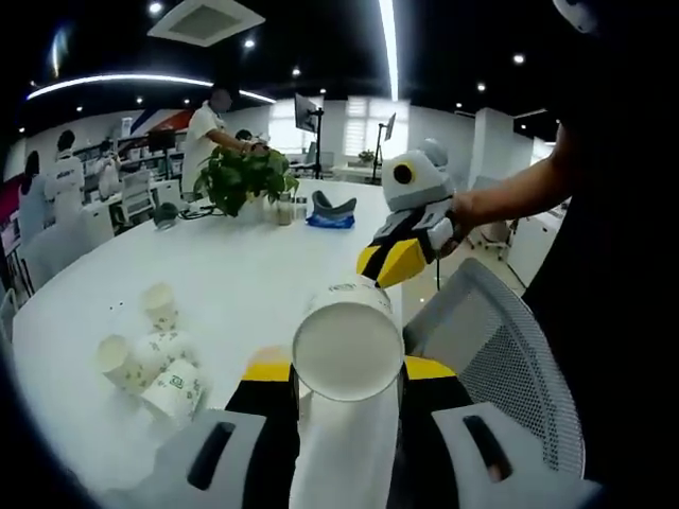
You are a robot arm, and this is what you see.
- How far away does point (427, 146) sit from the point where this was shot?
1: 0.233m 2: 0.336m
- 1: 0.233m
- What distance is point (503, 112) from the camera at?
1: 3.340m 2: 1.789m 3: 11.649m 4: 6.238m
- 1: 3.340m
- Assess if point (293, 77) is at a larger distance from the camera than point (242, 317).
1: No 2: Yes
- 2: Yes
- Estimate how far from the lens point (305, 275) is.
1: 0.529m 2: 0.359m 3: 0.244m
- 1: 0.529m
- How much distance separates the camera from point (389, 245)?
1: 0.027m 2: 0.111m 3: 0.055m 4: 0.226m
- 4: 0.226m
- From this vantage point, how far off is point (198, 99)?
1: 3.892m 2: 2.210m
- 1: 3.892m
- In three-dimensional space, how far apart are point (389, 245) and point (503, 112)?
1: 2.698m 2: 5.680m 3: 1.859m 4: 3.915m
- 2: 5.680m
